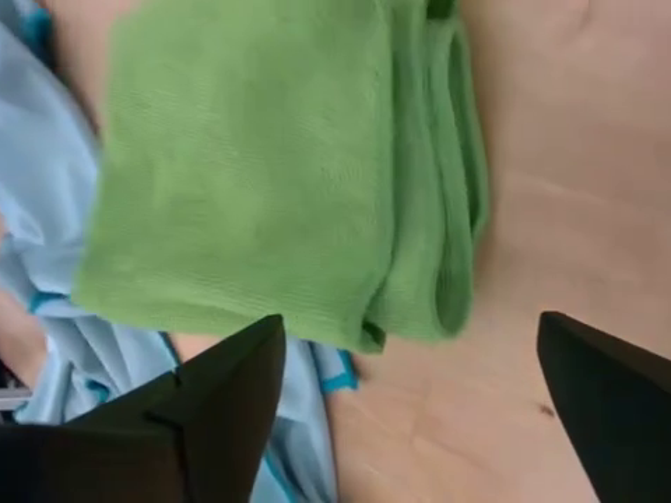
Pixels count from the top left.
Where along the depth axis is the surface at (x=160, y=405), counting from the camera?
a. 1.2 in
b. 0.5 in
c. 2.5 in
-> c
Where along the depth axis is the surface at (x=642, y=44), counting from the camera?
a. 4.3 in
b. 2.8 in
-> a
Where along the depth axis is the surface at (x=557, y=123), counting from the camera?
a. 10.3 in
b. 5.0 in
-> b
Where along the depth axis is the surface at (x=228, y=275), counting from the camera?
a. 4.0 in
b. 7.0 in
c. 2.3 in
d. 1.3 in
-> b
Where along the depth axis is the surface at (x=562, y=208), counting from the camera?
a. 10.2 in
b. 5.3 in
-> b
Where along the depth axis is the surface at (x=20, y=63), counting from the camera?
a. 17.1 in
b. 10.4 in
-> b
